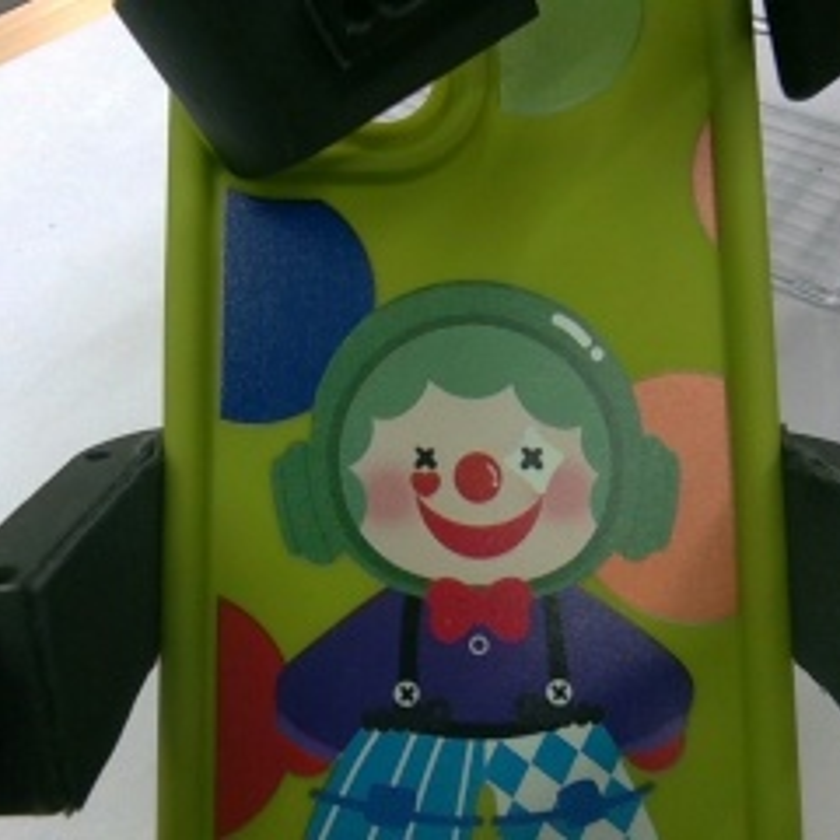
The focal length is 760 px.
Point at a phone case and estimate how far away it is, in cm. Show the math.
Pixel: (477, 621)
Edges: (166, 420), (775, 420)
Span in pixels = 775 − 166 = 609 px
Actual span ≈ 7.1 cm
Distance = focal length × actual span / span in pixels = 760 × 7.1 / 609 = 8.9 cm
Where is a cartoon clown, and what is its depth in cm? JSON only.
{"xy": [481, 698], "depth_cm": 8.4}
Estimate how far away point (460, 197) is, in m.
0.089
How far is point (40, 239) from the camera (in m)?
0.270
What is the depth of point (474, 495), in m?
0.087
